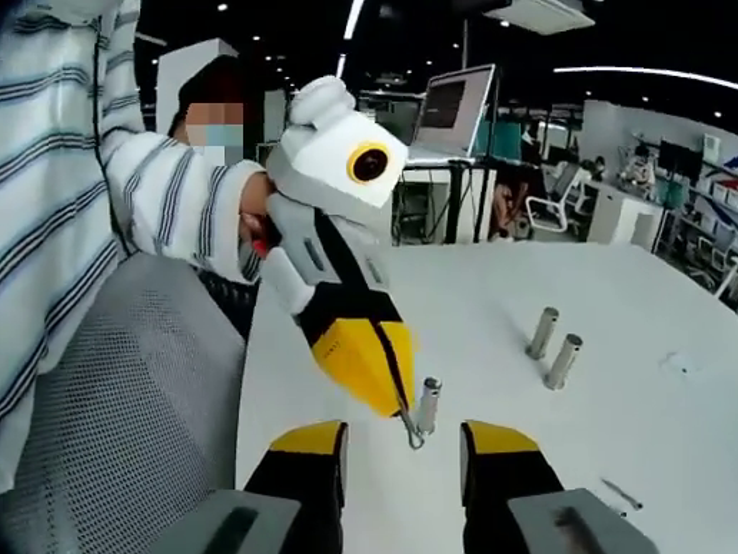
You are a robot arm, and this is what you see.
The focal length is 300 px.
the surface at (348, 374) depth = 13.1 cm
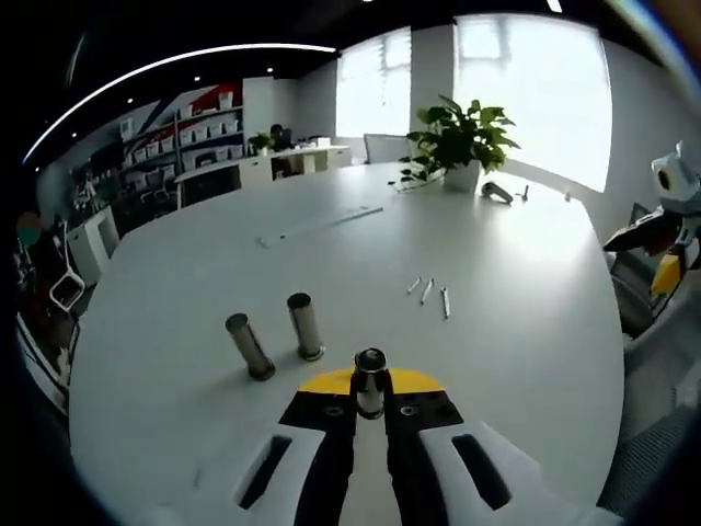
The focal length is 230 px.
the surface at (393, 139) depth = 156.3 cm
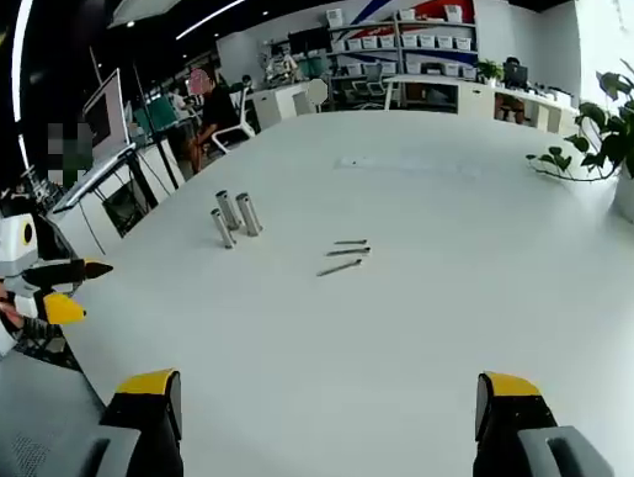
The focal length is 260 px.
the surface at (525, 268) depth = 24.0 cm
